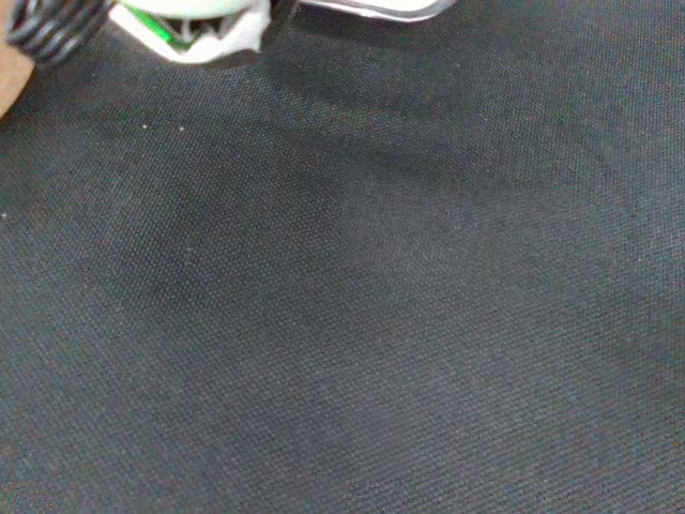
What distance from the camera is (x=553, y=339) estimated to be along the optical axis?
113 millimetres

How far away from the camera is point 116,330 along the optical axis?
10.9 cm

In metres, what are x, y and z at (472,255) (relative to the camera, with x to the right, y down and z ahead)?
(0.023, 0.000, 0.121)

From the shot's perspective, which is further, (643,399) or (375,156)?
(375,156)

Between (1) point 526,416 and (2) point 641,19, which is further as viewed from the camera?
(2) point 641,19

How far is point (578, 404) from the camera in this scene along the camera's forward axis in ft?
0.355

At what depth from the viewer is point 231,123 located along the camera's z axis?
0.132 m

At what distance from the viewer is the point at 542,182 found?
13.0 centimetres

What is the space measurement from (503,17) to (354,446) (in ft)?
0.343

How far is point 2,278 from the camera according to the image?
112mm

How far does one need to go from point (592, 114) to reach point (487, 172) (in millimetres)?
29

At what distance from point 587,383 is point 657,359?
0.046 feet

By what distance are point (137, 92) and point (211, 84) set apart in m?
0.015

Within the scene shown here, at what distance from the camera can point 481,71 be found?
0.144 meters

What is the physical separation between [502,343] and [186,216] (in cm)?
6.1

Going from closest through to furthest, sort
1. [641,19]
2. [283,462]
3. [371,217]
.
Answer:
[283,462] → [371,217] → [641,19]

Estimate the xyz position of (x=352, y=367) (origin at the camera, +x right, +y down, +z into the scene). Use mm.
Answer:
(1, 18, 109)

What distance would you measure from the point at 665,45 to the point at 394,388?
0.105m

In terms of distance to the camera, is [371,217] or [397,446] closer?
[397,446]

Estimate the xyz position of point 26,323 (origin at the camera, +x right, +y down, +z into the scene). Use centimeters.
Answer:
(-5.3, 1.1, 10.9)

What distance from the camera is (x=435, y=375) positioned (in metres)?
0.109

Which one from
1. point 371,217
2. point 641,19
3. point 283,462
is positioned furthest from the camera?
point 641,19

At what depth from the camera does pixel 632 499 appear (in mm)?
101
